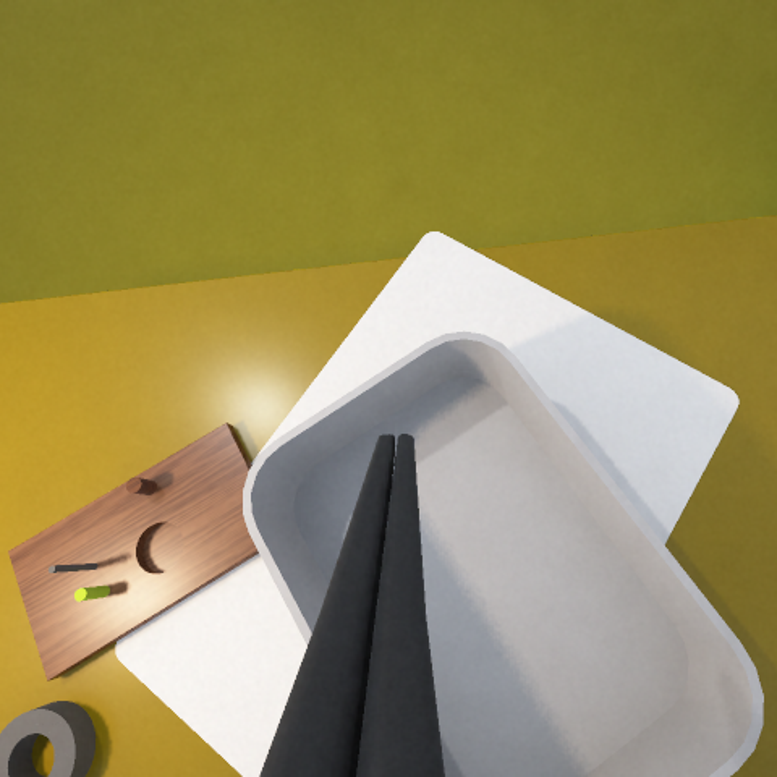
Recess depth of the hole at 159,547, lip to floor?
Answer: 1 cm
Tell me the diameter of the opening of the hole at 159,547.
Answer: 4 cm
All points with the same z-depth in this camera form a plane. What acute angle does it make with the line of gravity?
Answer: 71 deg
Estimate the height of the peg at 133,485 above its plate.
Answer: 2 cm
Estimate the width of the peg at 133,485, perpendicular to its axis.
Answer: 1 cm
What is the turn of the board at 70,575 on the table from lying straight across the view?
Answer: 30 deg
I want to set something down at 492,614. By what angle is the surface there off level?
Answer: 0 deg
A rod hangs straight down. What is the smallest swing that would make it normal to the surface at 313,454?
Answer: 90 deg
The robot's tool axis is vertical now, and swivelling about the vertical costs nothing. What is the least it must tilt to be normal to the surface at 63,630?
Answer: 0 deg
